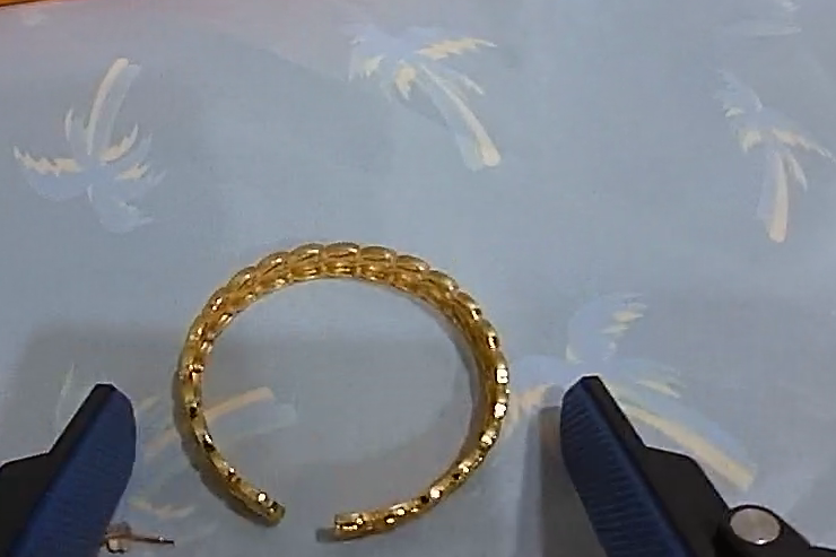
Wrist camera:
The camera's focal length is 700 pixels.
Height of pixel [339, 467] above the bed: 0.0 in
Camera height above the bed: 4.8 in
